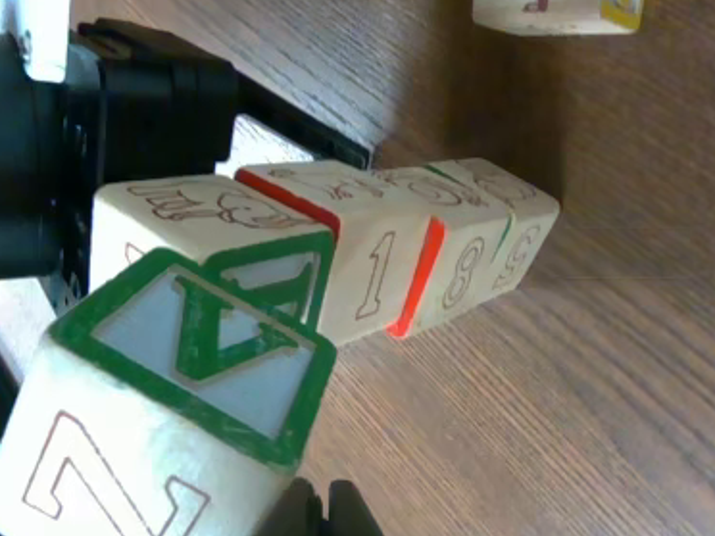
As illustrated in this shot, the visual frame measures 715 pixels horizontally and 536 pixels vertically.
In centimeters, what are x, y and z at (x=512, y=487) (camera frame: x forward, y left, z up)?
(20.3, -4.9, -7.1)

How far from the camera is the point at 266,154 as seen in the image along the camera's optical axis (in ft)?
0.802

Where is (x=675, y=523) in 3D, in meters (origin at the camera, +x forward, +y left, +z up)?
(0.173, -0.086, -0.070)

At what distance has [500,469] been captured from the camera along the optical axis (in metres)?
0.204

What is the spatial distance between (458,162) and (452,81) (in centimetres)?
2.9

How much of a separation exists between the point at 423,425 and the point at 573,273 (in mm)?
77

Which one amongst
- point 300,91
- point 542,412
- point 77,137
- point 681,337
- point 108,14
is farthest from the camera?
point 108,14

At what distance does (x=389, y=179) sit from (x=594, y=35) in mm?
71

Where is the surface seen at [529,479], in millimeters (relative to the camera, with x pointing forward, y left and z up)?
(198, -54, -67)

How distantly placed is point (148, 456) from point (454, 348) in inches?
5.65

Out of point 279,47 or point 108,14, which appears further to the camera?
point 108,14

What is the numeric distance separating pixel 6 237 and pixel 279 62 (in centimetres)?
13.5

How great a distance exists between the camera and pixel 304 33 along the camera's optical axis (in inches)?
8.80

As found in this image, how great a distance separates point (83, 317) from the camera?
0.249ft

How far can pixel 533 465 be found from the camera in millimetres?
197

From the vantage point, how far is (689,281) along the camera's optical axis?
0.531ft

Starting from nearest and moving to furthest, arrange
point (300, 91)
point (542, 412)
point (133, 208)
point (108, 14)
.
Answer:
1. point (133, 208)
2. point (542, 412)
3. point (300, 91)
4. point (108, 14)

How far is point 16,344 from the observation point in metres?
0.430

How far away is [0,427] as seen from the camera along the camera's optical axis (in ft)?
1.381

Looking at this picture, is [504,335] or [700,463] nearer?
[700,463]

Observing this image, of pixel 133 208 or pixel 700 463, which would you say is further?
pixel 700 463

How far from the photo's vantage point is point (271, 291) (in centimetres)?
10.1

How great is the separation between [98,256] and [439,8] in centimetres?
13.6
